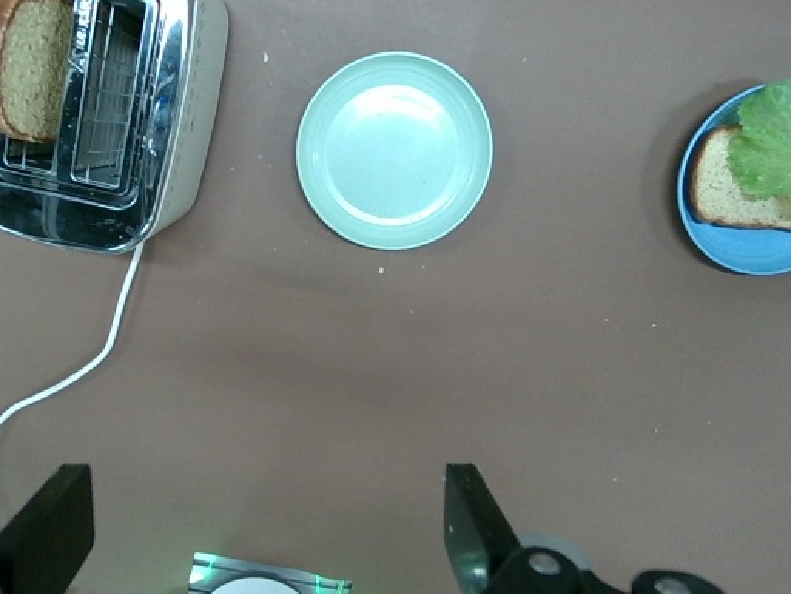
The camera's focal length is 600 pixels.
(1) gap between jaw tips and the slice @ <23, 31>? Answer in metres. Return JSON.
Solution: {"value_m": 0.367}
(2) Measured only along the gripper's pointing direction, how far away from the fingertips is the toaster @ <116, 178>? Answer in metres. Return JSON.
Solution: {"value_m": 0.311}
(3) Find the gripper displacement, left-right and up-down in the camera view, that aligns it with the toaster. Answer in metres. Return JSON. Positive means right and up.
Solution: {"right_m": -0.140, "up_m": 0.092}
